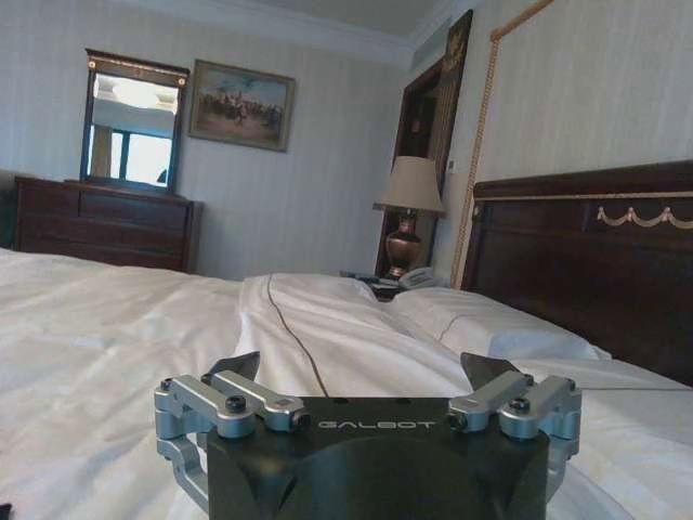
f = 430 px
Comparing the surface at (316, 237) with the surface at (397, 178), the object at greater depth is the surface at (316, 237).
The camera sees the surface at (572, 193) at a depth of 1.44 m.
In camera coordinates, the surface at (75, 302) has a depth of 1.05 m.
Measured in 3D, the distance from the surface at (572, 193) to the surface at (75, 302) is 1.54 m.
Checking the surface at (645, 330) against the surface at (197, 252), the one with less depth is the surface at (645, 330).
